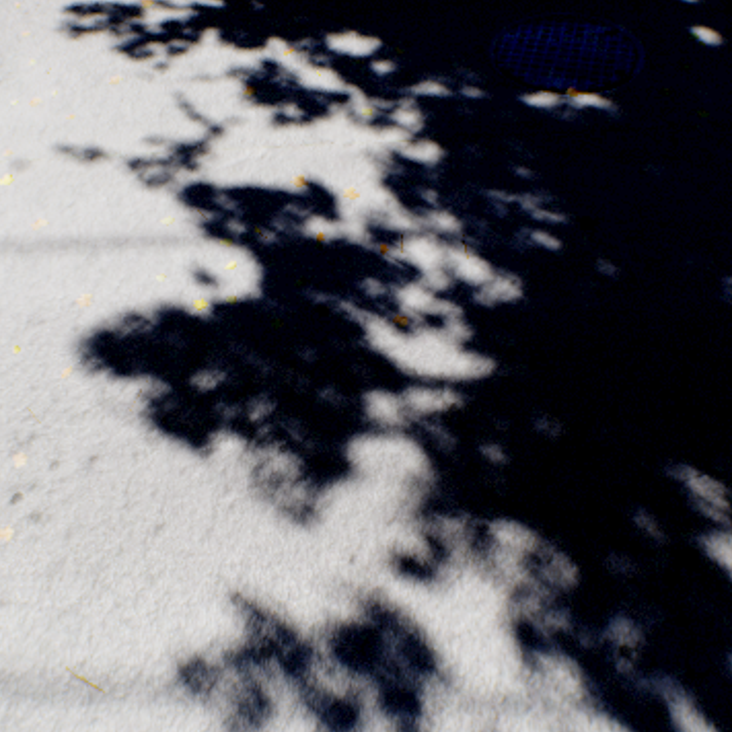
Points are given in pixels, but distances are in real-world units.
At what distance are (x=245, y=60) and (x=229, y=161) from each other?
52.3 inches

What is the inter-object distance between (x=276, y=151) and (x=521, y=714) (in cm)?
383

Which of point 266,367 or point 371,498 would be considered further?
point 266,367

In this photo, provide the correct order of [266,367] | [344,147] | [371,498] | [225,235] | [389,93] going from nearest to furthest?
[371,498], [266,367], [225,235], [344,147], [389,93]

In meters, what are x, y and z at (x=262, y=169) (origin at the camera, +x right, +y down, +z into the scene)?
(-0.77, -1.42, 4.67)

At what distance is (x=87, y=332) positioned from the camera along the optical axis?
3.86m

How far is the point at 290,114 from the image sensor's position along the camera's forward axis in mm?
5031

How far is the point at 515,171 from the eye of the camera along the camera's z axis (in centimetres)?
461

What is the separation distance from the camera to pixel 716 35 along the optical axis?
5.47 m

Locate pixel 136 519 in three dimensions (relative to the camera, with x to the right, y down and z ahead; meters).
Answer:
(-1.16, 0.77, 3.21)

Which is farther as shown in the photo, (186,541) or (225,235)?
(225,235)

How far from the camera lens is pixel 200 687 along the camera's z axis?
9.17ft

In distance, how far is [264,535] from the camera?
3168 millimetres

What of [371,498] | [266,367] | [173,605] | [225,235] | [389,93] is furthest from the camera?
[389,93]

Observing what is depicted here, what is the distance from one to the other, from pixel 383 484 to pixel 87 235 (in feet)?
8.81

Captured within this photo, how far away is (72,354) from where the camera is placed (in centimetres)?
376

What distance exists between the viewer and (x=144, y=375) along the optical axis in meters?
3.68

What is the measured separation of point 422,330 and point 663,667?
77.1 inches

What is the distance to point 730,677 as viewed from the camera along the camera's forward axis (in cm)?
286

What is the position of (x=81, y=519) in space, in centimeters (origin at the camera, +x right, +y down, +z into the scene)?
(-145, 77, 320)

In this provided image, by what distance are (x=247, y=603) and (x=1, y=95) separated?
485 cm

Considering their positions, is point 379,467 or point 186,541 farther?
point 379,467

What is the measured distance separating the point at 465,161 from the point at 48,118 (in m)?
3.36
